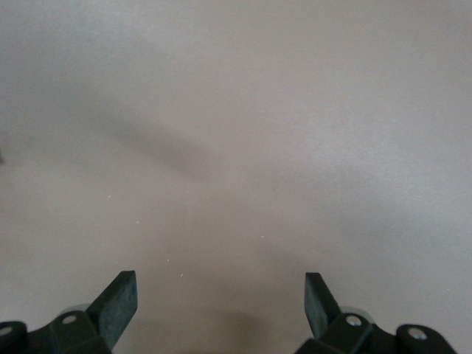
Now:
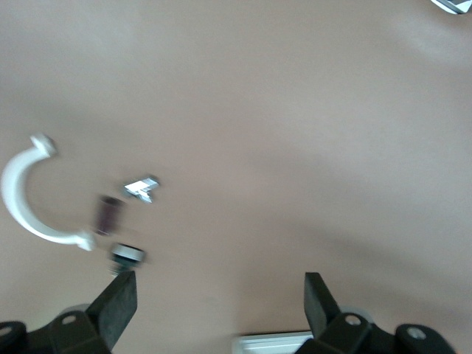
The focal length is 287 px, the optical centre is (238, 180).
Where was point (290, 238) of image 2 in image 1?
[208, 272]
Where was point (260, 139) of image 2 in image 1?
[163, 107]
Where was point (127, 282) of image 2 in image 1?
on the gripper
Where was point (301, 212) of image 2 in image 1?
[226, 233]
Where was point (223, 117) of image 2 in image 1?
[101, 63]
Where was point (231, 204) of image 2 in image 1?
[115, 208]
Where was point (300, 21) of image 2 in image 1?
out of view
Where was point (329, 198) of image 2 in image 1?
[273, 216]
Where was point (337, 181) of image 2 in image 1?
[287, 191]
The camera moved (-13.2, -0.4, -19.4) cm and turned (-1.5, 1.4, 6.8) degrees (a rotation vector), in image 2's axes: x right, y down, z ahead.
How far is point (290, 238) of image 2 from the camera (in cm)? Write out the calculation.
Match in image 1: (208, 272)
Lens distortion: small
Corrected for the turn = (208, 272) rotated by (1.5, -1.4, -6.8) degrees = (212, 267)
Shift in x = 212 − 290 = -78 px
Pixels from centre = 212 − 238 = -26 px
Depth = (focal length × move right − pixels from centre × move ahead) ÷ shift = (287 × (-13.2) − (-26) × (-19.4)) ÷ (-78) = (-3788.4 − 504.4) ÷ (-78) = -4292.8 ÷ (-78) = 55.0 cm
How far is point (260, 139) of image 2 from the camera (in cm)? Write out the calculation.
Match in image 1: (163, 107)
Lens distortion: small
Corrected for the turn = (163, 107) rotated by (1.5, -1.4, -6.8) degrees = (146, 108)
Shift in x = 146 − 260 = -114 px
Pixels from centre = 146 − 238 = -92 px
Depth = (focal length × move right − pixels from centre × move ahead) ÷ shift = (287 × (-13.2) − (-92) × (-19.4)) ÷ (-114) = (-3788.4 − 1784.8) ÷ (-114) = -5573.2 ÷ (-114) = 48.9 cm
